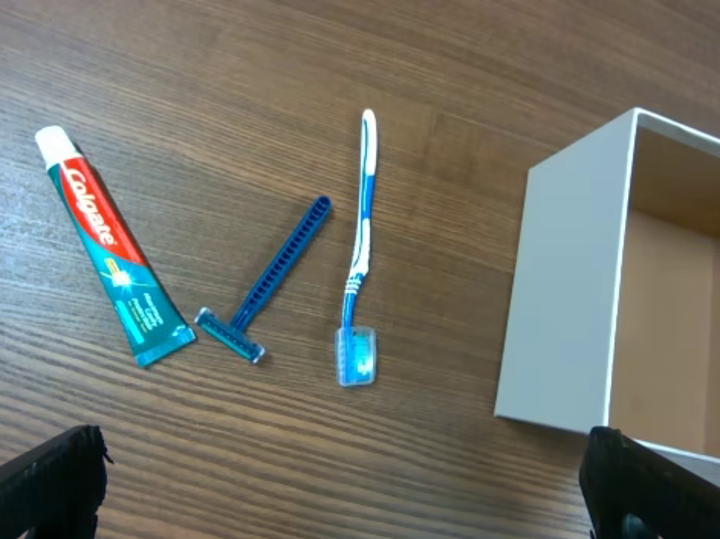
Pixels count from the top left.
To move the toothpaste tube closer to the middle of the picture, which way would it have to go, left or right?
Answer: right
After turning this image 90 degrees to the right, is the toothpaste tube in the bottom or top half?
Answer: top
